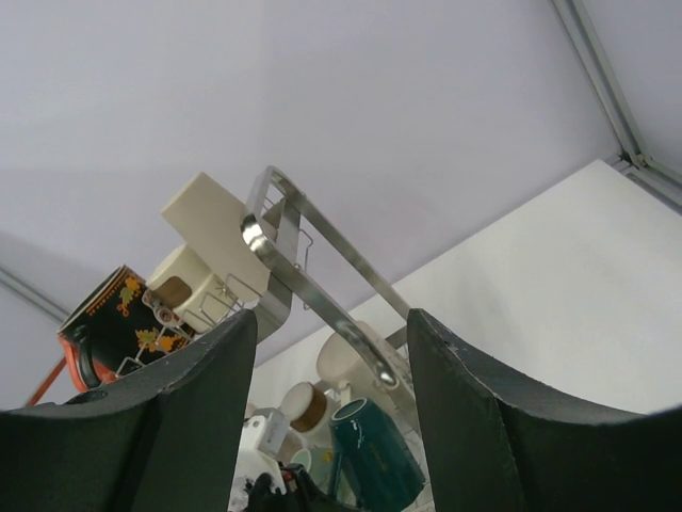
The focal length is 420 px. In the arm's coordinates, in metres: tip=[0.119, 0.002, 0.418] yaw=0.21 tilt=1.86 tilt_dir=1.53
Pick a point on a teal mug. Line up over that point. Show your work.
Teal mug: pixel (378, 453)
Spot straight below the gripper: below the picture
Gap right in the picture ≈ -0.161 m
Gap up in the picture ≈ 0.175 m
Picture right, in the arm's axes = (cos(yaw), sin(yaw)) = (cos(0.21), sin(0.21)) = (0.978, 0.208)
Picture up, in the arm's axes = (-sin(yaw), cos(yaw)) = (-0.208, 0.978)
Move = gap right × picture right + gap up × picture up = -0.161 × (0.978, 0.208) + 0.175 × (-0.208, 0.978) = (-0.194, 0.138) m
Goal = tip + move = (0.119, 0.002) + (-0.194, 0.138) = (-0.075, 0.140) m
Length of the move = √((-0.194)² + 0.138²) = 0.238 m
Lined up to begin with (within 0.02 m)? 0.238 ≥ 0.02, so no
